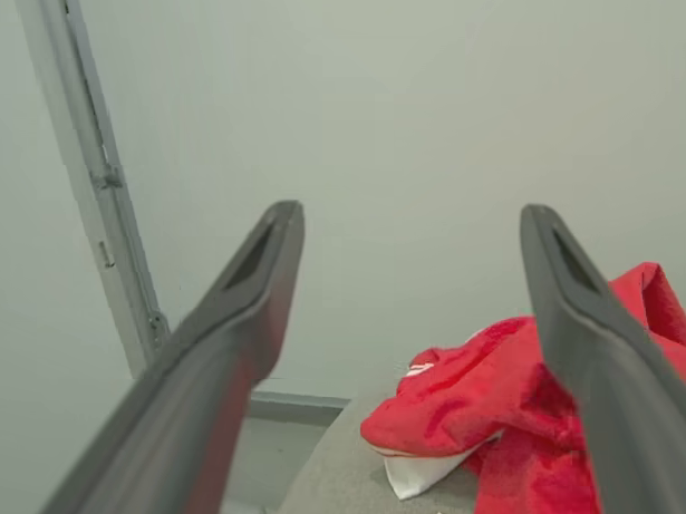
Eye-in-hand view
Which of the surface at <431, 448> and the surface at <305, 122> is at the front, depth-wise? The surface at <431, 448> is closer.
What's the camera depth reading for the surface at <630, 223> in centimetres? Somewhere near 67.6 centimeters.
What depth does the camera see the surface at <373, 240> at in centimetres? I'd estimate 82.8 centimeters.
